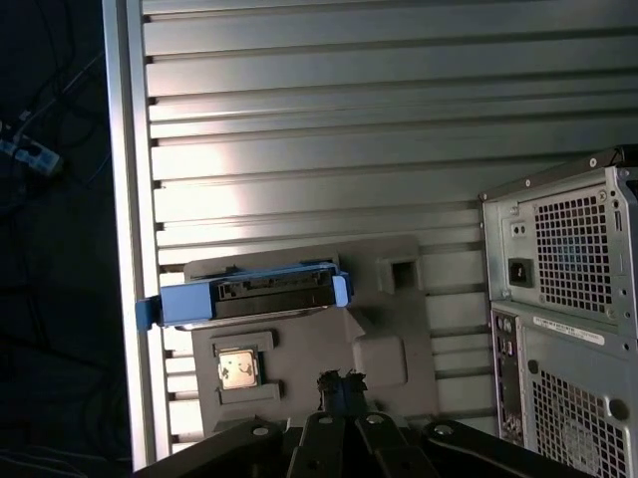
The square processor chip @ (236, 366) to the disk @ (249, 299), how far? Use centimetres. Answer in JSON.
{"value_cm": 15.8}
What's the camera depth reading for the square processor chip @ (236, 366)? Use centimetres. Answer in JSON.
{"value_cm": 34.7}
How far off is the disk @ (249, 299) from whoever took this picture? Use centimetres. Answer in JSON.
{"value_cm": 21.5}
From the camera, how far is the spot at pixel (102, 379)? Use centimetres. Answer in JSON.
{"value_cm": 116.1}
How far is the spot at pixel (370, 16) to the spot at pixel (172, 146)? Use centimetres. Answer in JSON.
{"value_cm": 22.6}
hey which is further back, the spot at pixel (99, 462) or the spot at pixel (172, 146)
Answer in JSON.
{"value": "spot at pixel (99, 462)"}
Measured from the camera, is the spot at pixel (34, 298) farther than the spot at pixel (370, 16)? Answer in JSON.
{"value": true}
